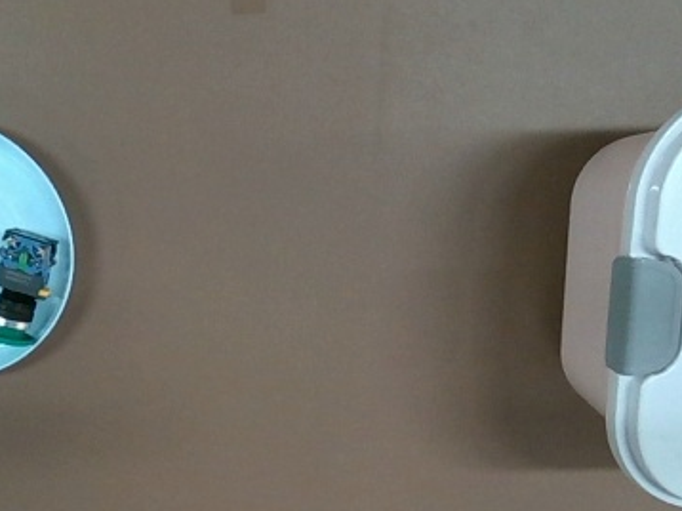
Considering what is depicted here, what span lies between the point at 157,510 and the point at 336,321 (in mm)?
203

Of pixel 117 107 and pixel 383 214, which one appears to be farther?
pixel 383 214

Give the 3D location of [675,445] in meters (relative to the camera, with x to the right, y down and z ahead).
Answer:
(0.185, 0.107, 0.427)

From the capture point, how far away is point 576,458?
590mm

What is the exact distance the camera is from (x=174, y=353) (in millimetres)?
533

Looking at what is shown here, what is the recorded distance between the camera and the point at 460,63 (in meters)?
0.537

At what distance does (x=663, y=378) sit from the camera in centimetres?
42.1

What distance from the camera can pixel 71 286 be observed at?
20.31 inches

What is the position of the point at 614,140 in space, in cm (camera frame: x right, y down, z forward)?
(19.0, -7.9, 56.0)

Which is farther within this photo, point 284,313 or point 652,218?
point 284,313

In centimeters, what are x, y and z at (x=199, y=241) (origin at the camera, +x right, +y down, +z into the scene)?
(-10.3, -1.0, 52.6)

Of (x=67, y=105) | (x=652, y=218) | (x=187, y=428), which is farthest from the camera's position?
(x=187, y=428)

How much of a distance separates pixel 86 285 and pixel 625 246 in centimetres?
35.0

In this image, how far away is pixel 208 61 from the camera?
20.14 inches

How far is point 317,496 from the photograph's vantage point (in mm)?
564

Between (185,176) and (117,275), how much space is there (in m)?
0.087

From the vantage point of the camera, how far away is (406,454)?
0.570m

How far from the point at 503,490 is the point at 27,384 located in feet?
1.240

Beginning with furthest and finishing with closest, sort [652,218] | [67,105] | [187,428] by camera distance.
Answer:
[187,428]
[67,105]
[652,218]

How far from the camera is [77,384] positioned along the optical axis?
52.5 cm

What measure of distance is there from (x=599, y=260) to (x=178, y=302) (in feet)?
0.922

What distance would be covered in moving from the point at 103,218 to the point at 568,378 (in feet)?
1.171

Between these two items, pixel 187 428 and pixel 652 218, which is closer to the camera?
pixel 652 218
